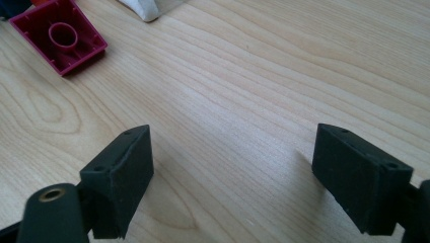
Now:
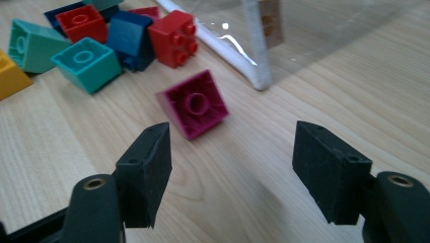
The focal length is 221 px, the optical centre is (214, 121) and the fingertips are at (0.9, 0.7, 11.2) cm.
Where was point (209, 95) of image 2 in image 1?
[76, 25]
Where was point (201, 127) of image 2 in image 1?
[75, 61]
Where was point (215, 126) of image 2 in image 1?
[95, 60]
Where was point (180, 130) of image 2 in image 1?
[47, 66]
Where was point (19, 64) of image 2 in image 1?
out of view
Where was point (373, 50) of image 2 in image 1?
out of view
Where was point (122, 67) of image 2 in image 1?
out of view
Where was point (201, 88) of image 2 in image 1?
[64, 17]
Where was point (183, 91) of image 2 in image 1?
[42, 20]
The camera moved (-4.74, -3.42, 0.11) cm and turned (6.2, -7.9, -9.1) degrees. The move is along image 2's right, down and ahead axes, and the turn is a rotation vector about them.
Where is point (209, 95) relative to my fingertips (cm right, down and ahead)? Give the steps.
Match in image 1: (76, 25)
Lens distortion: small
Corrected for the turn = (76, 25) rotated by (-6.2, 7.9, 9.1) degrees = (133, 41)
Parallax in x = 133 - 209 = -76 px
Pixels from centre = 133 - 214 = -81 px
Depth = (focal length * move right - pixels from centre * move ahead) / parallax = (221 * (-4.74) - (-81) * 0.11) / (-76) = (-1047.54 - (-8.91)) / (-76) = -1038.63 / (-76) = 13.7 cm
Right of the camera = (x - centre x) * depth / focal length = (209 - 214) * 13.7 / 221 = -0.3 cm
Down from the camera = (y - centre y) * depth / focal length = (95 - 121) * 13.7 / 221 = -1.6 cm
Offset = (right, down, depth) - fingertips = (-0.3, -1.6, 13.7) - (0.9, 0.7, 11.2) = (-1.2, -2.3, 2.5) cm
Would the fingertips close on that exact spot? no
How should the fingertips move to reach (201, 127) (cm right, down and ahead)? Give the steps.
Match in image 1: (75, 61)
Lens distortion: small
Corrected for the turn = (75, 61) rotated by (-6.2, 7.9, 9.1) degrees = (125, 72)
Parallax in x = 125 - 201 = -76 px
Pixels from centre = 125 - 214 = -89 px
Depth = (focal length * move right - pixels from centre * move ahead) / parallax = (221 * (-4.74) - (-89) * 0.11) / (-76) = (-1047.54 - (-9.79)) / (-76) = -1037.75 / (-76) = 13.7 cm
Right of the camera = (x - centre x) * depth / focal length = (201 - 214) * 13.7 / 221 = -0.8 cm
Down from the camera = (y - centre y) * depth / focal length = (127 - 121) * 13.7 / 221 = 0.4 cm
Offset = (right, down, depth) - fingertips = (-0.8, 0.4, 13.7) - (0.9, 0.7, 11.2) = (-1.7, -0.3, 2.5) cm
Would the fingertips close on that exact spot? no
